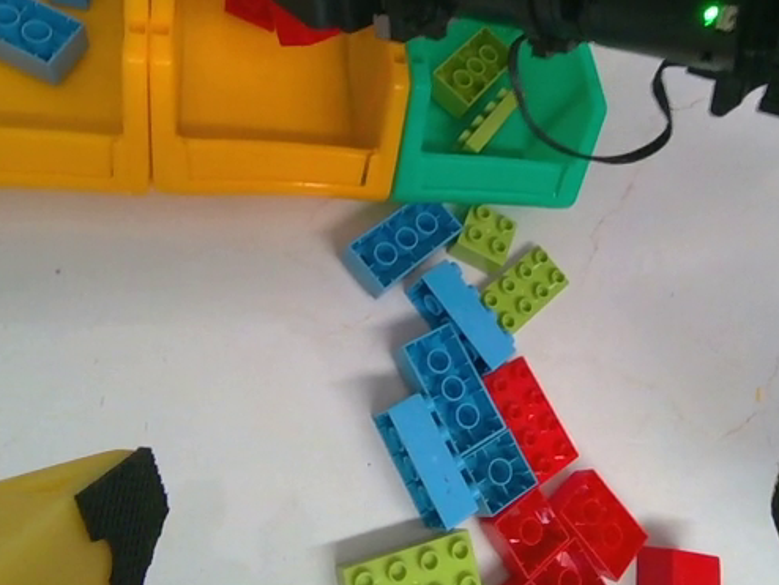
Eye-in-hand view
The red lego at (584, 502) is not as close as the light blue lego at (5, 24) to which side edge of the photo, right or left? left
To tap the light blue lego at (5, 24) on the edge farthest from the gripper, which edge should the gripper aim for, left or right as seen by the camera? left
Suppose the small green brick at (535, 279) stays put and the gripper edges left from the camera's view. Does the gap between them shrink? no
